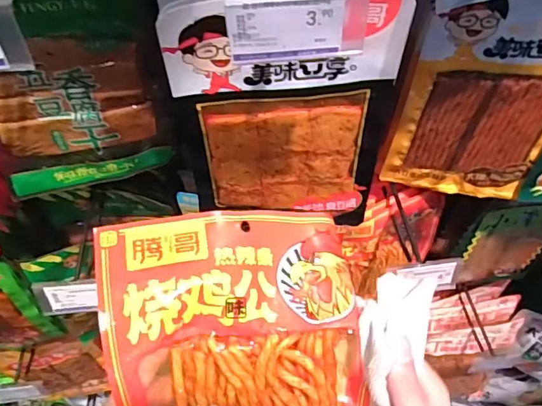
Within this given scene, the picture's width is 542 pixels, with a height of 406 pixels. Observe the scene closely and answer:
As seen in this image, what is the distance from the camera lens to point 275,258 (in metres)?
0.34

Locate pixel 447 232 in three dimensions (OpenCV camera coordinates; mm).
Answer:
(298, 49, 796)

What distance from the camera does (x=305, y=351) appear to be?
32.7cm

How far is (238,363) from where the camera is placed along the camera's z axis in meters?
0.32

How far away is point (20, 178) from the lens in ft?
1.63

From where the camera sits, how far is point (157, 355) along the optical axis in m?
0.30

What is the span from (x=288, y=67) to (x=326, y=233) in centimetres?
13.1

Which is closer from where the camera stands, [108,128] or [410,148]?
[108,128]

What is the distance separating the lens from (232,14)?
0.26m

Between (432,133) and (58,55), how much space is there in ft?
1.20

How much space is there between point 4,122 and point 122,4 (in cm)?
16.5

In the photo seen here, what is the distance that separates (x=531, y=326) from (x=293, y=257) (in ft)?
2.47

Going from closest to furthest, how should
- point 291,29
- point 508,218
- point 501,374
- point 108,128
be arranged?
point 291,29 < point 108,128 < point 508,218 < point 501,374

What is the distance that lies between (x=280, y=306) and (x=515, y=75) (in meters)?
0.32

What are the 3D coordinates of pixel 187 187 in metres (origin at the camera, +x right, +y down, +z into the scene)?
(-0.116, -0.022, 0.667)

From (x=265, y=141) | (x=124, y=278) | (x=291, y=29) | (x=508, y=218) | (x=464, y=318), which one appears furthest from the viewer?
(x=464, y=318)

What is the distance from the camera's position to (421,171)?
55.8 centimetres

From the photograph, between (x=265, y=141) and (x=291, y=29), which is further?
(x=265, y=141)

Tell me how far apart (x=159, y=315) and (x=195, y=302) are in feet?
0.08

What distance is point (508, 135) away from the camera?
1.651 feet

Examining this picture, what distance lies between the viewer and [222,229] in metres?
0.32

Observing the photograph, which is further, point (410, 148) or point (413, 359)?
point (410, 148)

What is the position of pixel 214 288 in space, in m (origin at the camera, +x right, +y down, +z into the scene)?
(-0.036, 0.055, 0.305)
